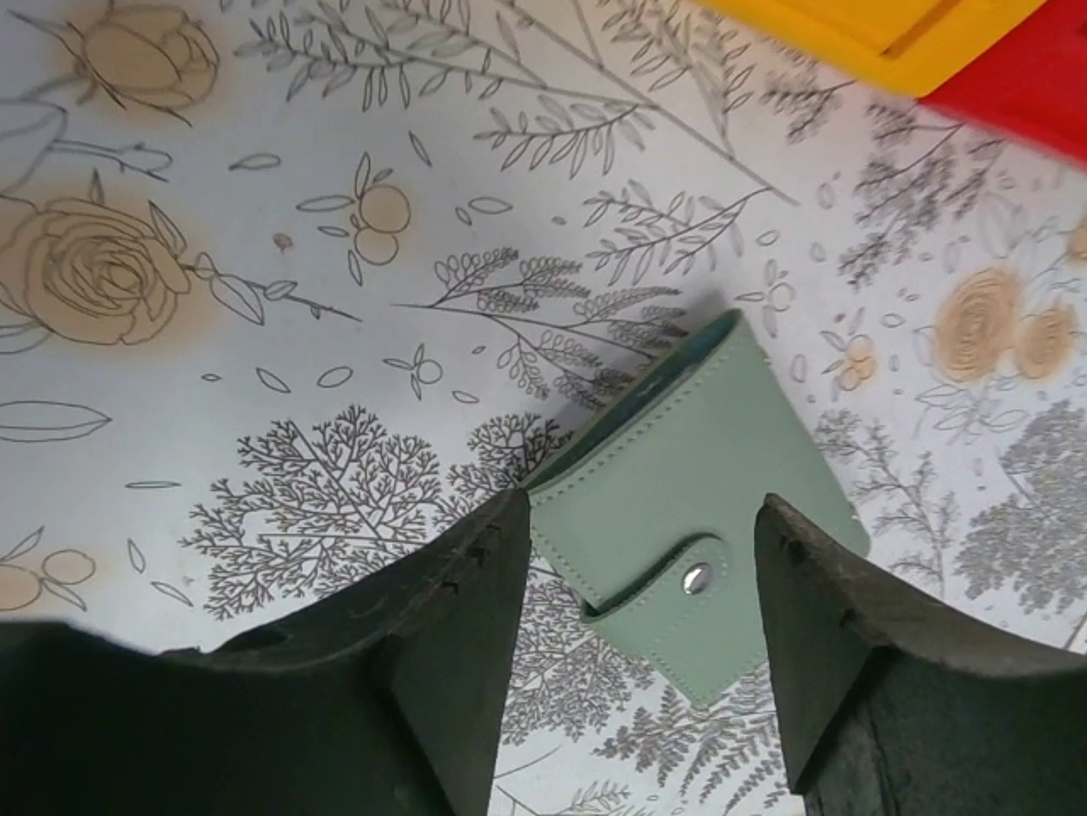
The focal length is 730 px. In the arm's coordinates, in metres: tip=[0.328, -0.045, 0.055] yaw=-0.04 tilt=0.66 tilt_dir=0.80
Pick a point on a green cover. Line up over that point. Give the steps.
Green cover: at (647, 493)
Spot straight below the gripper: (575, 445)
Offset right in the picture ~ 0.018 m
Offset up in the picture ~ -0.014 m
Picture right, in the arm's axes = (cos(yaw), sin(yaw)) = (cos(-0.04), sin(-0.04)) = (0.999, -0.040)
Picture up, in the arm's axes = (-sin(yaw), cos(yaw)) = (0.040, 0.999)
Move = offset right * picture right + offset up * picture up = 0.018 * (0.999, -0.040) + (-0.014) * (0.040, 0.999) = (0.017, -0.015) m
Goal = tip + move = (0.328, -0.045) + (0.017, -0.015) = (0.345, -0.060) m
Distance to move = sqrt(0.017**2 + (-0.015)**2) = 0.023 m
Lined up already (within 0.02 m)? 0.023 >= 0.02, so no
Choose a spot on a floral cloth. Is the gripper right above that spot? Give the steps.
Floral cloth: at (332, 230)
Spot straight below the gripper: (575, 445)
Offset right in the picture ~ -0.046 m
Offset up in the picture ~ 0.053 m
Picture right, in the arm's axes = (cos(yaw), sin(yaw)) = (cos(-0.04), sin(-0.04)) = (0.999, -0.040)
Picture up, in the arm's axes = (-sin(yaw), cos(yaw)) = (0.040, 0.999)
Move = offset right * picture right + offset up * picture up = -0.046 * (0.999, -0.040) + 0.053 * (0.040, 0.999) = (-0.044, 0.055) m
Goal = tip + move = (0.328, -0.045) + (-0.044, 0.055) = (0.284, 0.010) m
Distance to move = sqrt((-0.044)**2 + 0.055**2) = 0.070 m
Lined up (within 0.02 m)? 0.070 >= 0.02, so no
